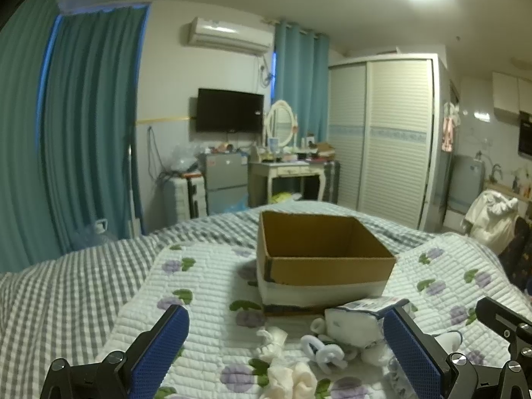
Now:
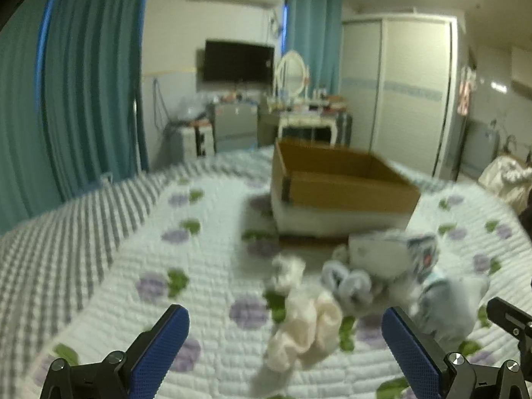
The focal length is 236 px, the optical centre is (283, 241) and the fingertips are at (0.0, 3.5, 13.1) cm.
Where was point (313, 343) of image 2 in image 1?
out of view
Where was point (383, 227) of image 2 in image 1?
[359, 297]
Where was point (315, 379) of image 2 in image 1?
out of view
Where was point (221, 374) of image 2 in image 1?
out of view
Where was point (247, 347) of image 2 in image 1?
out of view
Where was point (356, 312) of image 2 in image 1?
[332, 376]
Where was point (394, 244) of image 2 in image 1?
[366, 316]
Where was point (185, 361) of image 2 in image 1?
out of view
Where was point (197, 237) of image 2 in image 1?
[190, 307]
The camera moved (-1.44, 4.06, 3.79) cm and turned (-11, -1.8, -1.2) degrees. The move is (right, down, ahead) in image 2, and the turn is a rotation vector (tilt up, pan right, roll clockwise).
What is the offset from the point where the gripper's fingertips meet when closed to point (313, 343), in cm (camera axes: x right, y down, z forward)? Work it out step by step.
Same point in image 1: out of view, so can't triangulate
Depth by eye ~ 21.8 cm
Right of the camera ~ 2.9 cm
Down from the camera ~ 10.2 cm
Offset = (right, down, depth) - fingertips = (2.9, 10.2, 21.8) - (0.0, 3.5, 13.1) = (2.9, 6.7, 8.7) cm
Between the fingers? no
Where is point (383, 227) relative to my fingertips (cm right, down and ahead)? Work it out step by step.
Same point in image 1: (359, 297)
Lens distortion: too large to triangulate
Depth by eye ~ 34.0 cm
Right of the camera ~ 15.4 cm
Down from the camera ~ -2.1 cm
Offset = (right, down, depth) - fingertips = (15.4, -2.1, 34.0) - (0.0, 3.5, 13.1) = (15.4, -5.6, 20.9) cm
Between the fingers? no
